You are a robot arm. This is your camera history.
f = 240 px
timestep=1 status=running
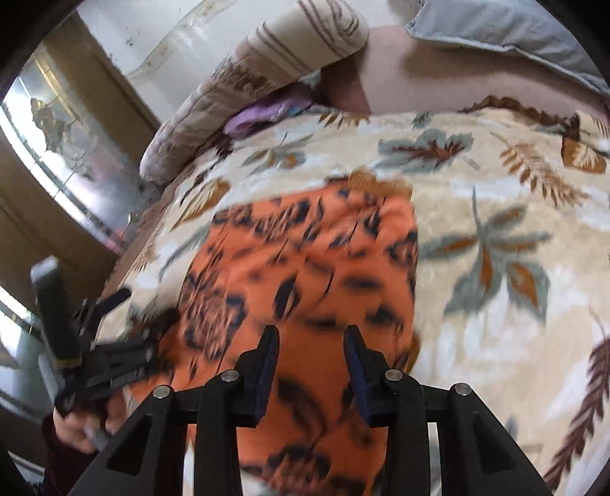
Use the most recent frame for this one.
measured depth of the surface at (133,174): 76.0 cm
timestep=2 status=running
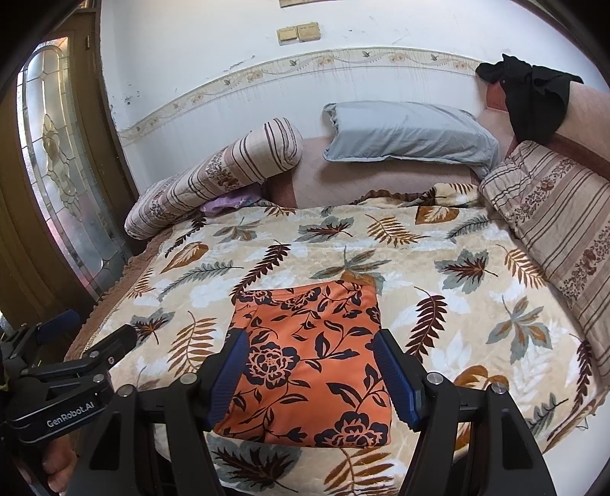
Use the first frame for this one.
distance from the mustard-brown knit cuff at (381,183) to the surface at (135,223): 104.1 cm
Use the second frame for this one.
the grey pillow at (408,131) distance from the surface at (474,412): 70.0 cm
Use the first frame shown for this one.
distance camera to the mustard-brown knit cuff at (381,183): 20.7 cm
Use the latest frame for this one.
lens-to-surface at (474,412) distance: 6.0 cm
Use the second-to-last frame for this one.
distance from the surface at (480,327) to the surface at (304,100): 51.5 cm
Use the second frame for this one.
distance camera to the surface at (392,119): 57.5 cm
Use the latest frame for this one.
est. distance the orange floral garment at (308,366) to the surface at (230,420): 12.4 cm
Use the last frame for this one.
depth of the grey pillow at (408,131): 54.8 cm
